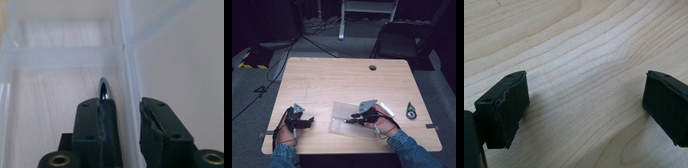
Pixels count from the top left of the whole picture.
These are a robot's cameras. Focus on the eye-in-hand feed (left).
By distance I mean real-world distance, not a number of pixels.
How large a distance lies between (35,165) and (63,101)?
4.1 cm

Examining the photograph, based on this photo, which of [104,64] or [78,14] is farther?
[78,14]

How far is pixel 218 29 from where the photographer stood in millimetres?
192

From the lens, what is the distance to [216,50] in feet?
0.597

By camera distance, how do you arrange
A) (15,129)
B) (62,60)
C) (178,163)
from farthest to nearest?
(62,60)
(15,129)
(178,163)

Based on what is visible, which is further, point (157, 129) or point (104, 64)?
point (104, 64)

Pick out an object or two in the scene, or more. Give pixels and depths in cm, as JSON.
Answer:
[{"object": "pen", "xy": [113, 153], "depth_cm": 10.8}]

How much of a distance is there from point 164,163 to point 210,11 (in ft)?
0.530

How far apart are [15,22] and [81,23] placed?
47mm

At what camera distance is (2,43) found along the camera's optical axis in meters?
0.168

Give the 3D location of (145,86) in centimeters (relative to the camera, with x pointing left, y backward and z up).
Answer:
(-2.1, -16.2, -0.2)

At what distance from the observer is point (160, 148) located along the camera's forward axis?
0.247ft

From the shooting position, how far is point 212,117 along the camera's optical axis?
15.5cm

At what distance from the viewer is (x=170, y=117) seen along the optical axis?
8.4 cm

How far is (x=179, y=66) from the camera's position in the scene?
0.172m

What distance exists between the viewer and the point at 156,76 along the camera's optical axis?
0.166m

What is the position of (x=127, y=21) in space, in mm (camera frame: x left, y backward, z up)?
(-11, -188, 45)

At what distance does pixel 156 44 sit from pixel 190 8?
47mm
